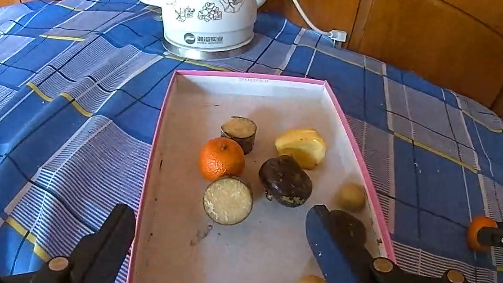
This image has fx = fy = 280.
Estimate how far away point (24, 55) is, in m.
0.430
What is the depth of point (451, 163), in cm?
28.5
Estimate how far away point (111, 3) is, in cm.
60.8
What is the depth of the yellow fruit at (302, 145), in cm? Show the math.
Real size ≈ 4.8 cm
Edges: (282, 133), (324, 158)
Apparent size = √((324 - 282)² + (158 - 133)²) = 49 px
Distance = focal length × real size / apparent size = 280 × 4.8 / 49 = 27.4 cm
